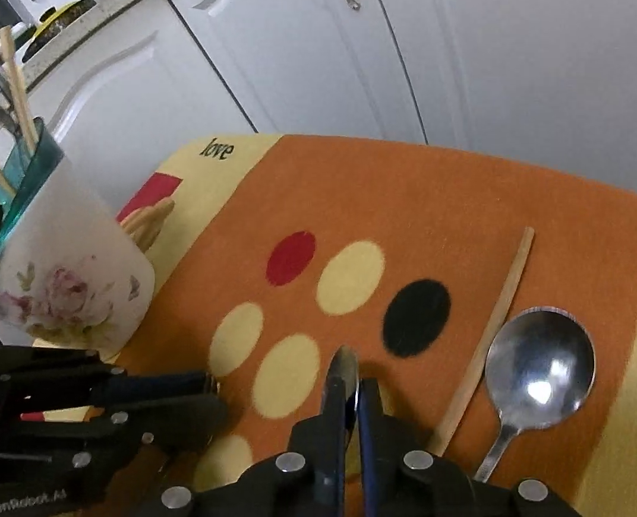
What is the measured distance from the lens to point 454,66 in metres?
0.420

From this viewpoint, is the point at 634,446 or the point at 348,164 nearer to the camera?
the point at 634,446

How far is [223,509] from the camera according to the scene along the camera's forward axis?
6.2cm

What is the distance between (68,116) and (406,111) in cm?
60.1

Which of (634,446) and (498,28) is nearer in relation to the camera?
(634,446)

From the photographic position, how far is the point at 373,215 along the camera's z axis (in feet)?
0.633

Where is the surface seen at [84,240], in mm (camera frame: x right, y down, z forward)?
(-138, -14, 185)

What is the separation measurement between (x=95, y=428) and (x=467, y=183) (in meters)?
0.203

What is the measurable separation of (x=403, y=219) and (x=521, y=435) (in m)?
0.117

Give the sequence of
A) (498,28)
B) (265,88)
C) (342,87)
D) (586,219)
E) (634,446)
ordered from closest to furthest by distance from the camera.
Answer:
(634,446)
(586,219)
(498,28)
(342,87)
(265,88)

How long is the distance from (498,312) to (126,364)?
0.716ft

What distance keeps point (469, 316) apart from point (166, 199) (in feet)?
0.937

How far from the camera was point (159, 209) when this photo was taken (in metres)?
0.315

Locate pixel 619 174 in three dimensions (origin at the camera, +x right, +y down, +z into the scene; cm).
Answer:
(39.4, -12.5, 35.7)

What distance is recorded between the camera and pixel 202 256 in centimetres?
23.8

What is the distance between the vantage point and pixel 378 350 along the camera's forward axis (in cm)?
14.5

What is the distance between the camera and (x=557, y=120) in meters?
0.374

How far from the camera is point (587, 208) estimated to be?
0.139 m

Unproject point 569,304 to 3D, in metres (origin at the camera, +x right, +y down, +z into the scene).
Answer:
(0.099, 0.016, 0.120)

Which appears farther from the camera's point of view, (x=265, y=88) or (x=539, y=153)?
(x=265, y=88)

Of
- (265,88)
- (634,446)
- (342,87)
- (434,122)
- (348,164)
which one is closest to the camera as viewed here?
(634,446)

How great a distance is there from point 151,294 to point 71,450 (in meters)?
0.153

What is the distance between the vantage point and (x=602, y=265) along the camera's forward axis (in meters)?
0.121
